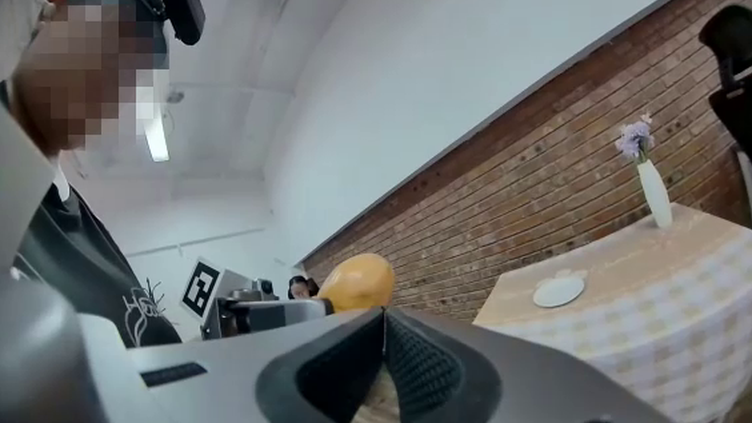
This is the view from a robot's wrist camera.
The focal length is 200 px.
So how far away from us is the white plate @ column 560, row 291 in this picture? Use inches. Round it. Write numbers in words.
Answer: Eighteen inches.
